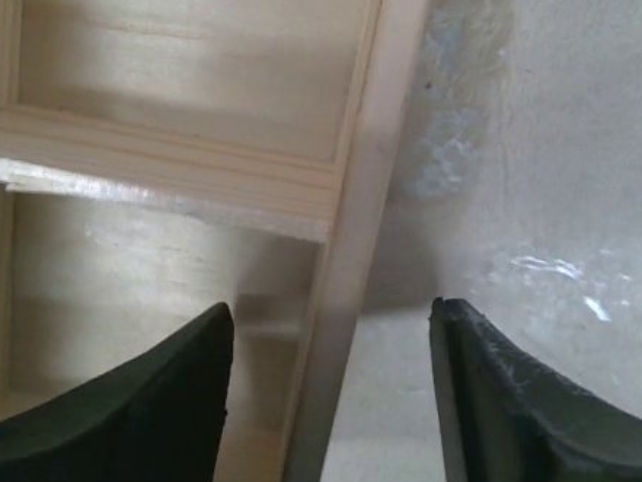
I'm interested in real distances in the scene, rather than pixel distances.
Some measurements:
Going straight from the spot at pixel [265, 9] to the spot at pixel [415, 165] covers 48 millimeters.
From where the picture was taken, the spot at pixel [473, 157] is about 144 millimeters away.
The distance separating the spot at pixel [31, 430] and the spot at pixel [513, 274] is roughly 112 millimeters.
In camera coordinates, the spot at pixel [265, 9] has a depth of 132 millimeters.
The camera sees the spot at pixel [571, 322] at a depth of 159 millimeters.
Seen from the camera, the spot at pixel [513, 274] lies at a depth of 154 millimeters.
